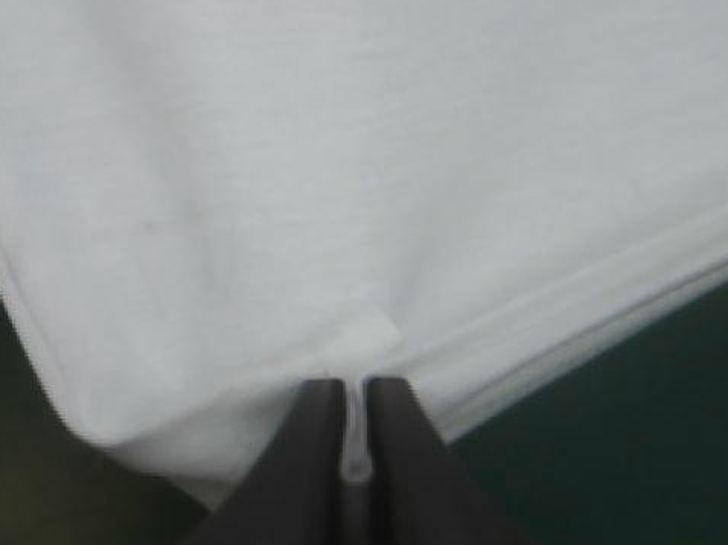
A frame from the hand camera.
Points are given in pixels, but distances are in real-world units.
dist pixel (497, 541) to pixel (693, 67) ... 15 cm.
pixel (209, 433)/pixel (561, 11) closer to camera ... Pixel (209, 433).
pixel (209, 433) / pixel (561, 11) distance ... 13 cm.
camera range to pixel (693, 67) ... 19 cm.
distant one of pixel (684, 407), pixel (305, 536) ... Pixel (684, 407).
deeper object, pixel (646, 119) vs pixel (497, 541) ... Pixel (646, 119).
